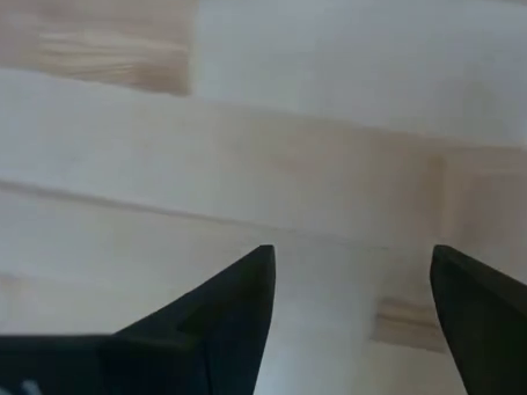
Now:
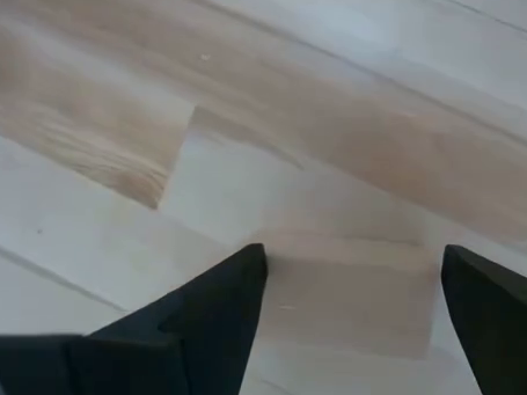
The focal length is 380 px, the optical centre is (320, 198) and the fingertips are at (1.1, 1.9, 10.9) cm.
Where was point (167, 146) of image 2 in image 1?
[178, 20]
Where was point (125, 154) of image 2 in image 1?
[135, 43]
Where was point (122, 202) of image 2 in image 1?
[145, 97]
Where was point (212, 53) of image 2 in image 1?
out of view
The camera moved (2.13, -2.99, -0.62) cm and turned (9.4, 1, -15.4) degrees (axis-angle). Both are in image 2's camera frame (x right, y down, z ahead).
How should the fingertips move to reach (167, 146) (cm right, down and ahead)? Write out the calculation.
In image 1: (178, 20)
Lens distortion: small
Corrected for the turn = (178, 20) rotated by (-9.4, -1, 15.4) degrees = (221, 60)
Disparity in y = 60 - 146 = -86 px
Pixels from centre = 60 - 198 = -138 px
Depth = (focal length * move down - pixels from centre * move ahead) / disparity = (380 * (-2.99) - (-138) * (-0.62)) / (-86) = (-1136.2 - 85.56) / (-86) = -1221.76 / (-86) = 14.2 cm
Right of the camera = (x - centre x) * depth / focal length = (167 - 320) * 14.2 / 380 = -5.7 cm
Down from the camera = (y - centre y) * depth / focal length = (146 - 198) * 14.2 / 380 = -1.9 cm
Offset = (right, down, depth) - fingertips = (-5.7, -1.9, 14.2) - (1.1, 1.9, 10.9) = (-6.8, -3.8, 3.3) cm
Between the fingers? no
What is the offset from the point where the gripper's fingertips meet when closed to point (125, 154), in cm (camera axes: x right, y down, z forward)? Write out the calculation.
In image 1: (135, 43)
Lens distortion: small
Corrected for the turn = (135, 43) rotated by (-9.4, -1, 15.4) degrees = (176, 69)
Disparity in y = 69 - 154 = -85 px
Pixels from centre = 69 - 198 = -129 px
Depth = (focal length * move down - pixels from centre * move ahead) / disparity = (380 * (-2.99) - (-129) * (-0.62)) / (-85) = (-1136.2 - 79.98) / (-85) = -1216.18 / (-85) = 14.3 cm
Right of the camera = (x - centre x) * depth / focal length = (125 - 320) * 14.3 / 380 = -7.3 cm
Down from the camera = (y - centre y) * depth / focal length = (154 - 198) * 14.3 / 380 = -1.7 cm
Offset = (right, down, depth) - fingertips = (-7.3, -1.7, 14.3) - (1.1, 1.9, 10.9) = (-8.4, -3.6, 3.4) cm
Between the fingers? no
